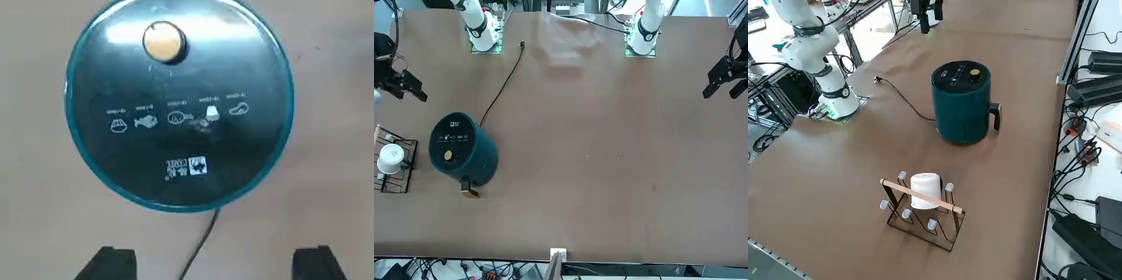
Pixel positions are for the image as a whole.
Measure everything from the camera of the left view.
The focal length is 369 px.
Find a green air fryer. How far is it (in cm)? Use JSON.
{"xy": [177, 97], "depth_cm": 33.0}
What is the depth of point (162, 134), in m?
0.336
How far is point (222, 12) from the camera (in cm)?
32.0
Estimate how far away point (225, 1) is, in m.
0.320
